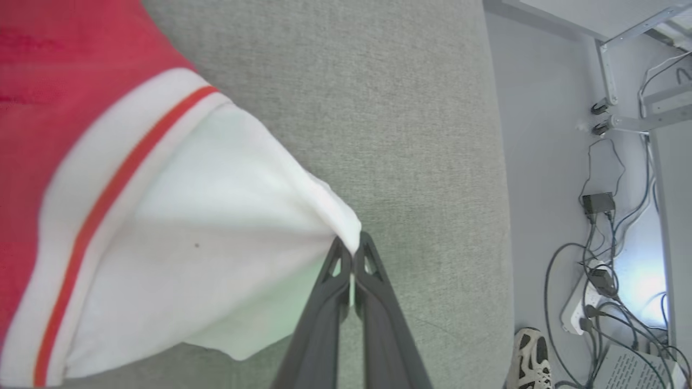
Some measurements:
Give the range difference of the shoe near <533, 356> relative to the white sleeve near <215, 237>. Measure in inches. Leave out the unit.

16.8

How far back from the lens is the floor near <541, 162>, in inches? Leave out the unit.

26.9

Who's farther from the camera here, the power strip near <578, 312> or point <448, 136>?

power strip near <578, 312>

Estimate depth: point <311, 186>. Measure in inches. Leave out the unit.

4.1

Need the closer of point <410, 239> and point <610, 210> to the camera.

point <410, 239>

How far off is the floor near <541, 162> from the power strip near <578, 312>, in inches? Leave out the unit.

15.1

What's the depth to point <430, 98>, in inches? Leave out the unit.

6.6

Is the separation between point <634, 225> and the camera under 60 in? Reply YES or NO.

YES.

